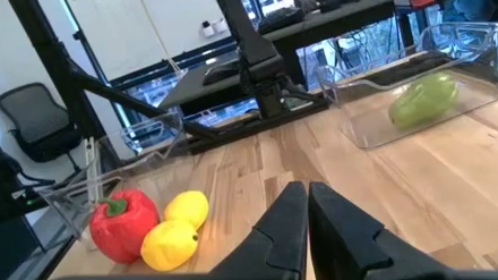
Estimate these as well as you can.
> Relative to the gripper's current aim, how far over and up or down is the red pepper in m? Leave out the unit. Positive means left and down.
(+0.190, +0.189)
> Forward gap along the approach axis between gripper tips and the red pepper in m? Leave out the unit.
0.277
